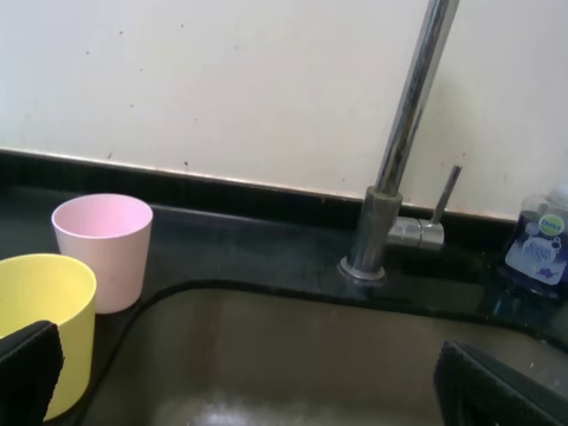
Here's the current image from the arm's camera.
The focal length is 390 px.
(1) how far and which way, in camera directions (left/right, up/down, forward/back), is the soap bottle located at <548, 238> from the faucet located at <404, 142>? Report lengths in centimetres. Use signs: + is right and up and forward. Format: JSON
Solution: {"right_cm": 14.7, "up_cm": -8.0, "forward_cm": 3.6}
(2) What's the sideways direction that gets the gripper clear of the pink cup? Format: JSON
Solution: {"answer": "right"}
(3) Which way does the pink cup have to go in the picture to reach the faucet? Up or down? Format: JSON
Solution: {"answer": "up"}
